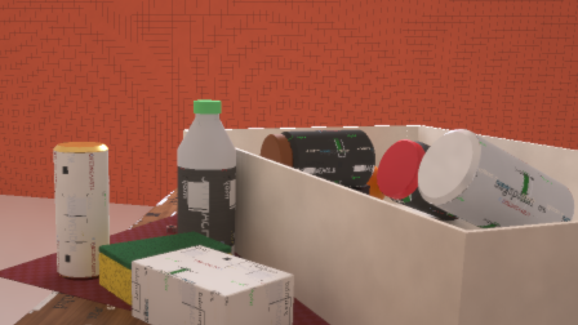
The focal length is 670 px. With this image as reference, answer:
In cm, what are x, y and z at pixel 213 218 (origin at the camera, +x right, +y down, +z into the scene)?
(-8.1, 6.0, 71.8)

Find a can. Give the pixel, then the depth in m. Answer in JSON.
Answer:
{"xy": [489, 185], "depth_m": 0.537}

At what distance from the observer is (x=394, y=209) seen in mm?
481

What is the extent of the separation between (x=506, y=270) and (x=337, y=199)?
16.0 centimetres

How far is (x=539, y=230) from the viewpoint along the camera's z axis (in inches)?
17.27

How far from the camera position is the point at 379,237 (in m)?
0.499

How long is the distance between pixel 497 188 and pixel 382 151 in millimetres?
553

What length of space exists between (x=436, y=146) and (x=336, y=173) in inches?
8.32

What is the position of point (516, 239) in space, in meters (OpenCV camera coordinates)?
(0.142, 0.048, 0.432)

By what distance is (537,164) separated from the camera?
890 mm

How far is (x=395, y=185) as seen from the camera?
90.3cm

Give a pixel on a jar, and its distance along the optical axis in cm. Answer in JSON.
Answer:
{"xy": [324, 154], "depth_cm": 76.1}

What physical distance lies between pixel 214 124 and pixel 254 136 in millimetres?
274

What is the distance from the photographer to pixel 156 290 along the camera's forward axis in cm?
54.1

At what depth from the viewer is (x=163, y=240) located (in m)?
0.665

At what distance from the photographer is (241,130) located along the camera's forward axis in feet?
3.224

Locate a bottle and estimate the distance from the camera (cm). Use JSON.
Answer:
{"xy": [207, 177], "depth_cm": 71.0}
